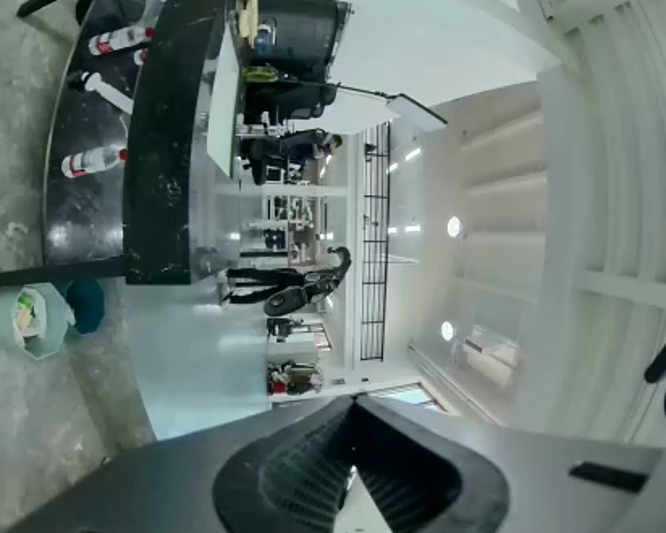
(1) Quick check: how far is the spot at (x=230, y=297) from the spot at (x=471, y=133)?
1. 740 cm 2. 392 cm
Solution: 1
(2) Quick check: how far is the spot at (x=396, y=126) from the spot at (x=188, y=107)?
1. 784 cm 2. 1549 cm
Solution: 1
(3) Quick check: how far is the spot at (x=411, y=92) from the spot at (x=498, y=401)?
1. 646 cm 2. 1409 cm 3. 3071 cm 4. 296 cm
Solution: 1
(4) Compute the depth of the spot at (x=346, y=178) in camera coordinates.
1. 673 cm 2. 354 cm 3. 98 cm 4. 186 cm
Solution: 1
